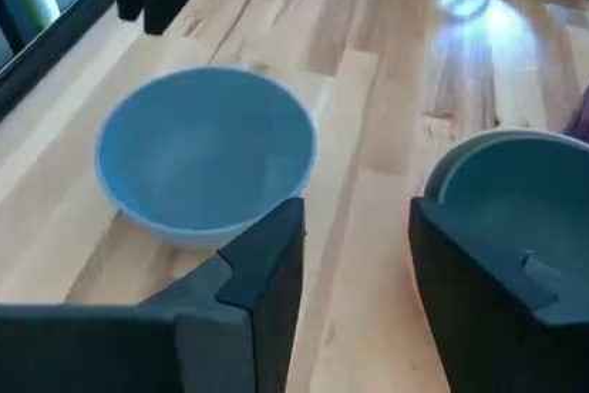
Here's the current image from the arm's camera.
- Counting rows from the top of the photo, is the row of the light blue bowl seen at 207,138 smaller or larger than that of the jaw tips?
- smaller
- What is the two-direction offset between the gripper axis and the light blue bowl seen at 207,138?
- left: 4.1 in and down: 3.0 in
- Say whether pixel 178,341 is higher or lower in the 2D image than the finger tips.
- lower
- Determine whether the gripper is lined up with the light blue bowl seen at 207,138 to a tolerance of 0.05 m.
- no
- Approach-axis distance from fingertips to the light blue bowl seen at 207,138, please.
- 10.8 in
